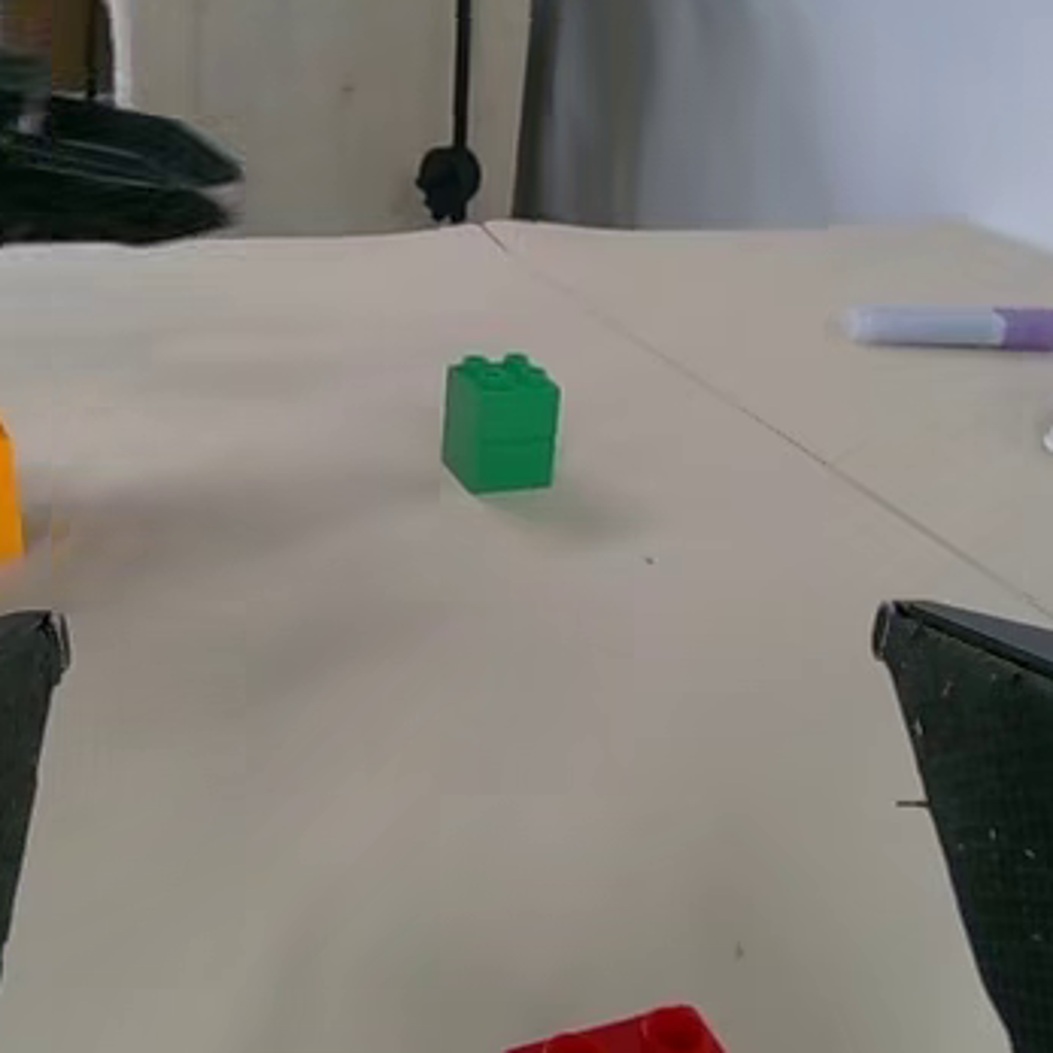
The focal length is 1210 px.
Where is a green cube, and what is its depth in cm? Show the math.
Position in the image: (505, 402)
Endpoints: (502, 359), (502, 490)
Size in pixels = 490 - 359 = 131 px
Physical size ~ 4.5 cm
Depth = focal length * physical size / size in pixels = 1210 * 4.5 / 131 = 41.6 cm
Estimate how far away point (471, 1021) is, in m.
0.21
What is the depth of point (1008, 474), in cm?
45.5
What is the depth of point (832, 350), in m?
0.58
